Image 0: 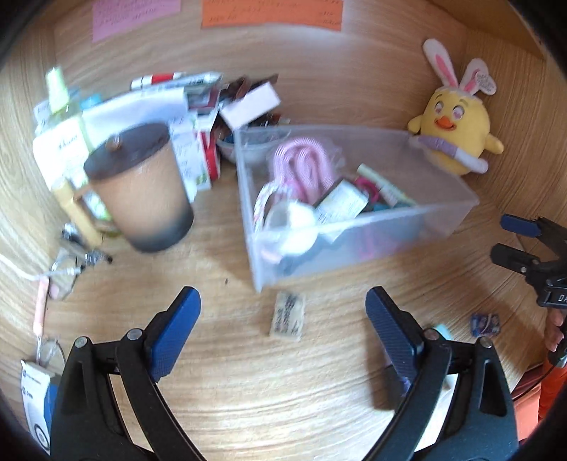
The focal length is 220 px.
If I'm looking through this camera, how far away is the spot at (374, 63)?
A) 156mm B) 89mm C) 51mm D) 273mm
D
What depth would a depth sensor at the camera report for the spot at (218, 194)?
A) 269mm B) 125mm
A
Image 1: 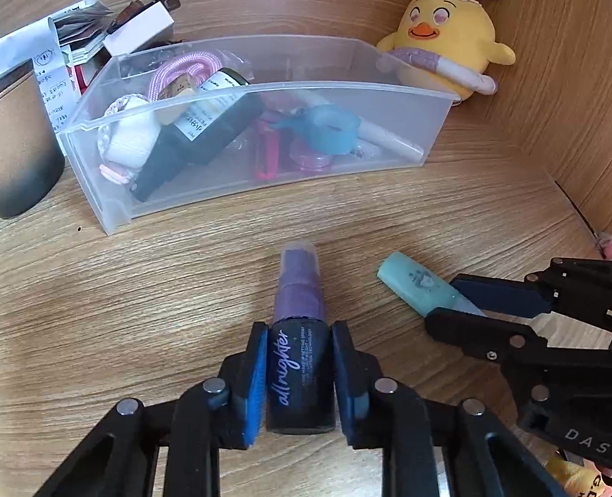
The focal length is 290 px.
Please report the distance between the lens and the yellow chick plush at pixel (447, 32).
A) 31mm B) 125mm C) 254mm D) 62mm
C
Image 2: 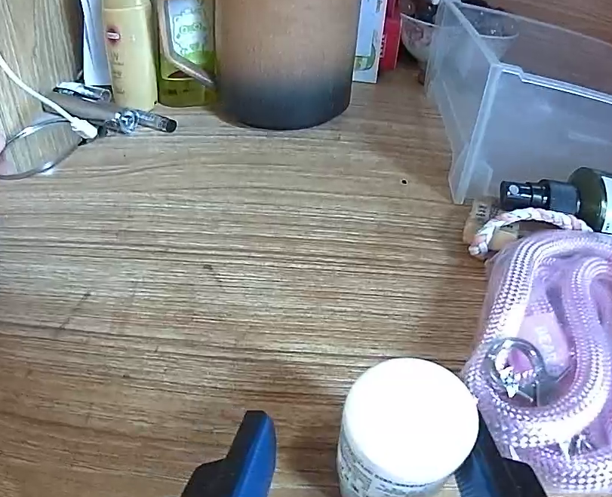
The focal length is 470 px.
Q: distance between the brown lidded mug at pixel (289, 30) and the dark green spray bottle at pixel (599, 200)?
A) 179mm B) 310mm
A
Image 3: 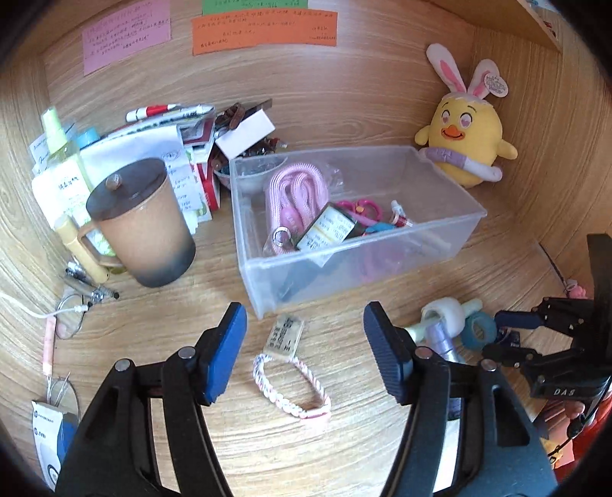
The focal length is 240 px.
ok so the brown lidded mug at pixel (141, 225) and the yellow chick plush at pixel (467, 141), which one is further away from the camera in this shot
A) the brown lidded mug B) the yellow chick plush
B
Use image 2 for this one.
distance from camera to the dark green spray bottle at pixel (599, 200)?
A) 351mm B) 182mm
B
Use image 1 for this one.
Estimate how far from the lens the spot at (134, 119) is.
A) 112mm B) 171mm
A
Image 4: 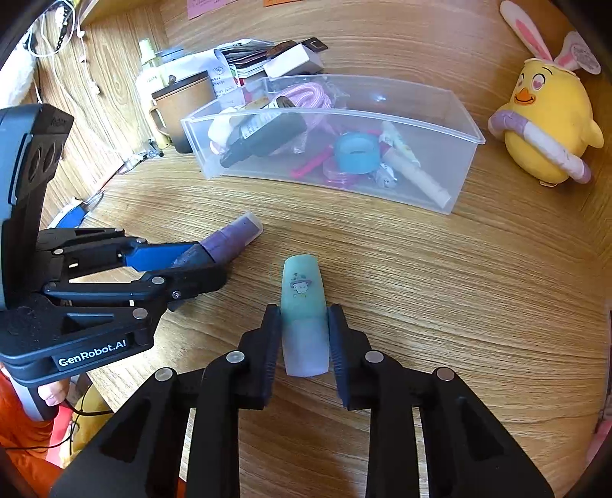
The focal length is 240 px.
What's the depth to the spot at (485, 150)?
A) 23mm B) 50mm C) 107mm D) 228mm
D
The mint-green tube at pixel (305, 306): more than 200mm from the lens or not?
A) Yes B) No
B
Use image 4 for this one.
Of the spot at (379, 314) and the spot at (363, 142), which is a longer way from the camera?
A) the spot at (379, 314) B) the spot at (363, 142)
B
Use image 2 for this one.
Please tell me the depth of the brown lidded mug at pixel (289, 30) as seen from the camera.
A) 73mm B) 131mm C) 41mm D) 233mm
D
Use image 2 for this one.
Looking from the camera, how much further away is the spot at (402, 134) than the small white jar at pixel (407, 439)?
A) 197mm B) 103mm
A
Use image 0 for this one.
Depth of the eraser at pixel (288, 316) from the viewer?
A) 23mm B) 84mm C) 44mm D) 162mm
D
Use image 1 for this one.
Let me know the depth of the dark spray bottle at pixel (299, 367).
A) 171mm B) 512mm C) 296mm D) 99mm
D
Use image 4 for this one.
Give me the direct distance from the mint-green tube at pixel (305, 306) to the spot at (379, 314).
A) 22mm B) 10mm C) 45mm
C
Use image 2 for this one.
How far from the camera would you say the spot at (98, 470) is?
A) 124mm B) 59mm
A
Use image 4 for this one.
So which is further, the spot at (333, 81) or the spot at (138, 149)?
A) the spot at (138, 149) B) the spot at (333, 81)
A
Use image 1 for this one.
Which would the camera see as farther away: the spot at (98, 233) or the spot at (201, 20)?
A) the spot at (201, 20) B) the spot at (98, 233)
A
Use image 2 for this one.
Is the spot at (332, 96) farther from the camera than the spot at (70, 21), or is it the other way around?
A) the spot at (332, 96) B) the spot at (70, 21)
B
